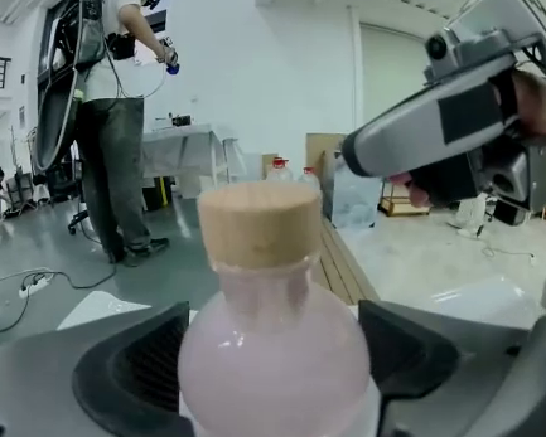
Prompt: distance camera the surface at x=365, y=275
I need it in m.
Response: 1.235 metres

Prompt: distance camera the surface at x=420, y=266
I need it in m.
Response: 1.306 metres

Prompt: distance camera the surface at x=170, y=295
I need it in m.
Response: 0.810 metres

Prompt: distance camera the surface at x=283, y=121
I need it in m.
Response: 2.163 metres

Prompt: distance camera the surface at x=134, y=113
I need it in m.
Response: 0.780 metres

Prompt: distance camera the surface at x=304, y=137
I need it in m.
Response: 2.240 metres

